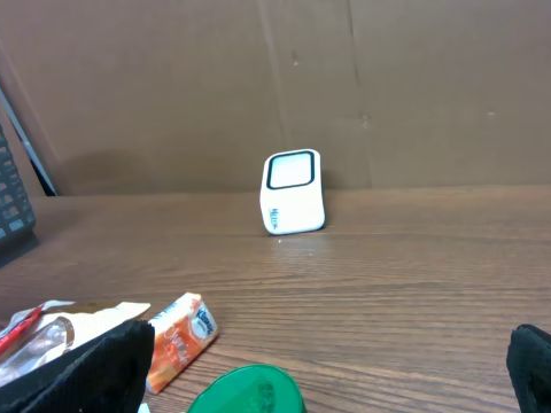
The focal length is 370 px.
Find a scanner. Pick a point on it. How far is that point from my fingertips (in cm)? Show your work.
Where the fingertips would meet: at (331, 341), depth ≈ 9.5 cm
Scanner: at (293, 192), depth ≈ 52.7 cm
Forward = object depth - fingertip depth = 52.7 - 9.5 = 43.2 cm
Right of the fingertips ≈ -5.4 cm
Down from the fingertips ≈ -5.2 cm
Straight-line distance = √(forward² + right² + down²) = √(43.2² + (-5.4)² + (-5.2)²) = 43.8 cm
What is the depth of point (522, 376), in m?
0.088
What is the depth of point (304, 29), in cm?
57.0
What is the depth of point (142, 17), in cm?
65.0
